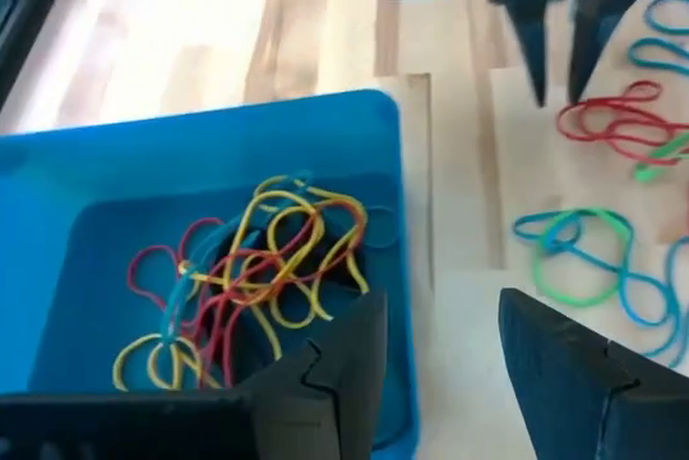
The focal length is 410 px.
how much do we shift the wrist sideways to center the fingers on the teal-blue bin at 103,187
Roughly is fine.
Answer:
left by 8 inches
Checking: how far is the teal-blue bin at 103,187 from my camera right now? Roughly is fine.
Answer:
~11 inches
